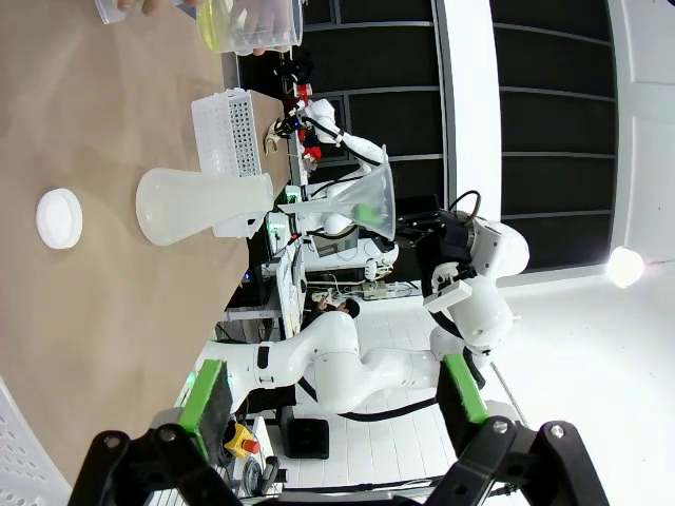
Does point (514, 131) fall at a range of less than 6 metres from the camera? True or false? True.
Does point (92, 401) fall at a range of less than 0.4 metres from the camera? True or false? True.
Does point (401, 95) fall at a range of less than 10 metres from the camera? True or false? True.
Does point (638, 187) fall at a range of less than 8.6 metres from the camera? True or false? True.
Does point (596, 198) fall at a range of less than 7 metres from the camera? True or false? True.
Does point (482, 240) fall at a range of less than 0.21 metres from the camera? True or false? False.
